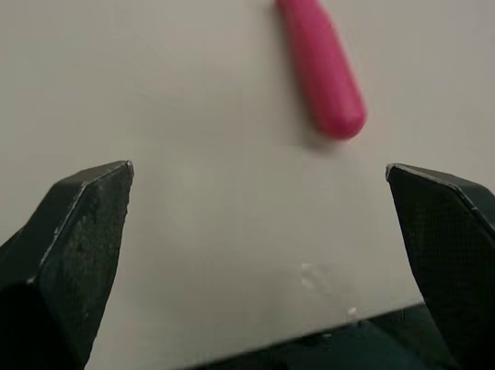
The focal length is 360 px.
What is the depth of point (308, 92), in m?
0.181
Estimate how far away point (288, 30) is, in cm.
19.7
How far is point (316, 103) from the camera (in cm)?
17.7
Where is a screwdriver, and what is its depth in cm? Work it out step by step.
Location: (328, 82)
Edge pixels: (295, 63), (341, 45)
Size in pixels = sqrt((341 - 295)^2 + (63 - 45)^2) = 49 px
Actual size: about 2.5 cm
Distance = focal length * actual size / size in pixels = 360 * 2.5 / 49 = 18.4 cm
